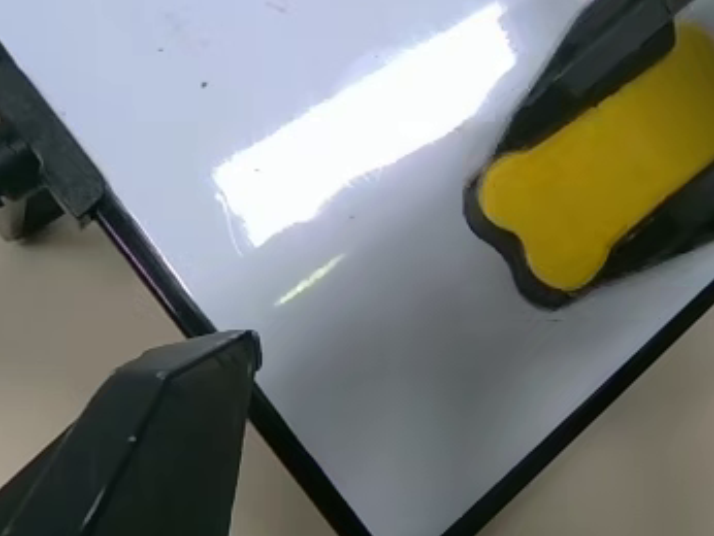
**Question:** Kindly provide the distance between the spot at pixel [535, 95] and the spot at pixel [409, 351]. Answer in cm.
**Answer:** 5.6

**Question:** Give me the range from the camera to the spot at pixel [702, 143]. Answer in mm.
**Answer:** 155

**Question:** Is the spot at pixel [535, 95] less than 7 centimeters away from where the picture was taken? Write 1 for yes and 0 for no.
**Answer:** 0

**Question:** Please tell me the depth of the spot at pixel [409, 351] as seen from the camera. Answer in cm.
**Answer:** 16.2

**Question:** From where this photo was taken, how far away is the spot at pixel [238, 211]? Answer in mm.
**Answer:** 162

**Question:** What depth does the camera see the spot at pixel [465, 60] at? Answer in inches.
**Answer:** 6.9

